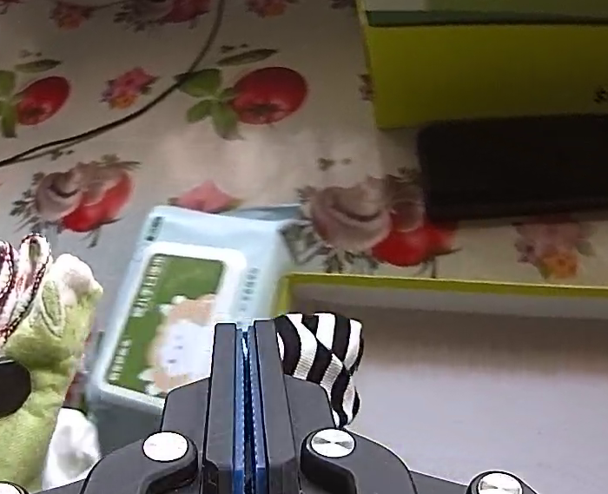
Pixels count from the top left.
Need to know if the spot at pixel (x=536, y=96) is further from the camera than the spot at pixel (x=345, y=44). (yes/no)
No.
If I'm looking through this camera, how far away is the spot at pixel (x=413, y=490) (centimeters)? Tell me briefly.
Approximately 7.1 centimetres.
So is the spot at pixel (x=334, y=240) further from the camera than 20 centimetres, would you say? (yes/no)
Yes.
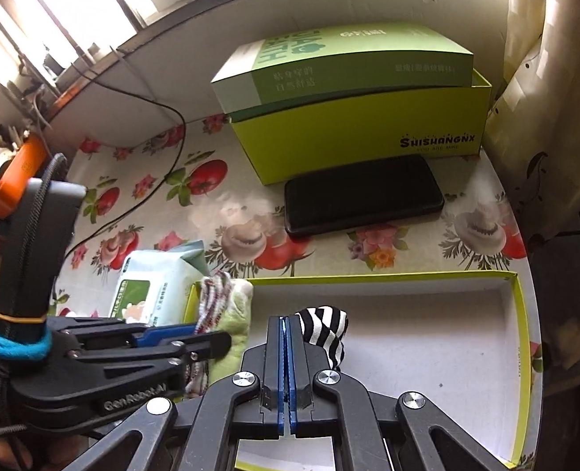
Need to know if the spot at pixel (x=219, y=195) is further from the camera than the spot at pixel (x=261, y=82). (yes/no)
Yes.
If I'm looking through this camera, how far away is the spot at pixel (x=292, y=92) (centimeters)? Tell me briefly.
Approximately 21.8 centimetres.
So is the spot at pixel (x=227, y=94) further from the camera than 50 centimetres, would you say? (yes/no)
No.
